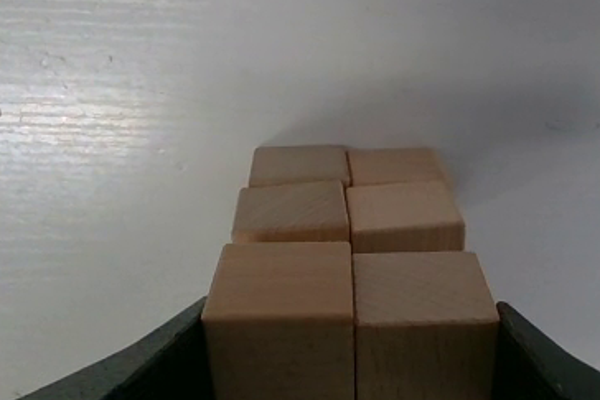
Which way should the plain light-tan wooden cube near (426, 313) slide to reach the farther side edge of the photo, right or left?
left
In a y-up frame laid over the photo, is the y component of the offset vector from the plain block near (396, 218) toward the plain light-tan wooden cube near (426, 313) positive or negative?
negative
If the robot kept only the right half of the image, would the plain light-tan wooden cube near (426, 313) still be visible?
yes
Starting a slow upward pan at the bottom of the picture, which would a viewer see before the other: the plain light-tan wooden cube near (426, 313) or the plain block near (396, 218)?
the plain light-tan wooden cube
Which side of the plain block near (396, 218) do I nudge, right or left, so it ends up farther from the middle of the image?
left
